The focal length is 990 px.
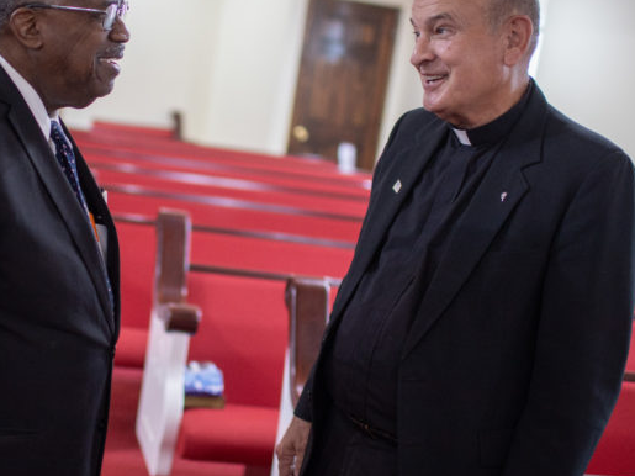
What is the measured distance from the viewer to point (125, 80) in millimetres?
9282

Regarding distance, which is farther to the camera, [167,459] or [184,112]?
[184,112]

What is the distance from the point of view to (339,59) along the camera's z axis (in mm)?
9364

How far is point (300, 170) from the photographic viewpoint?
20.8 feet

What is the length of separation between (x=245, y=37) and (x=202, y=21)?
0.55 metres

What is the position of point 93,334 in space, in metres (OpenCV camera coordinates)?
(-0.28, 0.12, 1.21)

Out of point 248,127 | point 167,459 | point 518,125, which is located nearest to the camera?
point 518,125

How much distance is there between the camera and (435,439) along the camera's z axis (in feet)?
4.46

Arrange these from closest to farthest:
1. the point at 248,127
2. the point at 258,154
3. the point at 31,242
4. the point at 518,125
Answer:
the point at 31,242, the point at 518,125, the point at 258,154, the point at 248,127

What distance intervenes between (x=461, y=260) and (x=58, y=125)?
0.58m

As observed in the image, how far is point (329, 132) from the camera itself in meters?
9.58

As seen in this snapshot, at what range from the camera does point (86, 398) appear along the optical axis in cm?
122

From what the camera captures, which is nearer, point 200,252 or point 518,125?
point 518,125

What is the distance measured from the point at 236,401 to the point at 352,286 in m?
1.45

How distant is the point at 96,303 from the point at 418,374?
44 centimetres

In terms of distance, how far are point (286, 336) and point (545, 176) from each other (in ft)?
5.33

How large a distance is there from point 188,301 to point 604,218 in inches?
69.8

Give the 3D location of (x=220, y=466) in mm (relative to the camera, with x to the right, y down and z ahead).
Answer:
(-332, 776, 3374)

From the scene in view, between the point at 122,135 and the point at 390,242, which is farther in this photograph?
the point at 122,135

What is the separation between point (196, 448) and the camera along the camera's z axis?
2633 millimetres

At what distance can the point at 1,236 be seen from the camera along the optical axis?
3.63 ft

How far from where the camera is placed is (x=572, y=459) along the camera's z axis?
1.33m

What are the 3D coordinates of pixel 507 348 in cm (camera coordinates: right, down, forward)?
(25, 15, 136)
